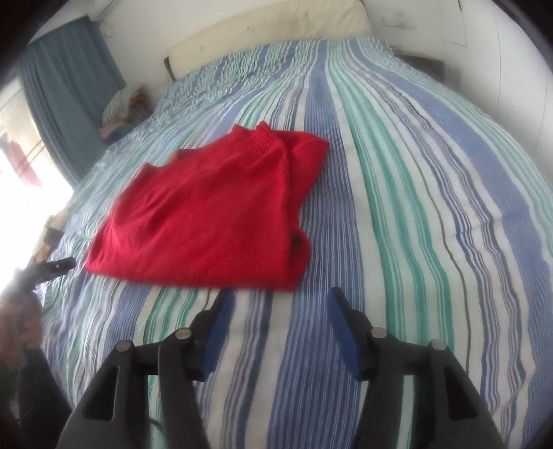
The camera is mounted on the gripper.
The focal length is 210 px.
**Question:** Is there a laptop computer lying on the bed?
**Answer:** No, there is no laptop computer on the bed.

**Question:** How much is the distance from pixel (432,88) to the bedspread @ (414,208)? Use meters. Reply in plain English.
**Answer:** roughly 0.360 m

**Question:** How far is pixel (312,403) from where the picture was taken? Use meters. Reply in plain English.
**Answer:** Maybe 0.090 m.

**Question:** Please verify whether the lens is less than 0.2 m from the bedspread @ (414,208).
**Answer:** Yes

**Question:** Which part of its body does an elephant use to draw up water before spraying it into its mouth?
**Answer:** Its trunk

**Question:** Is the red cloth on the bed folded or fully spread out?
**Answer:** Folded

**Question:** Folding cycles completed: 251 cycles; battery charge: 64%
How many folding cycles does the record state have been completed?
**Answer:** 251 cycles

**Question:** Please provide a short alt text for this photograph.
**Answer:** A black gripper faces a piece of red cloth lying on a bed with a striped cover.

**Question:** Relative to pixel (208,299), how far back does pixel (396,88) sit? Use meters. Reply in plain English.
**Answer:** About 0.135 m.

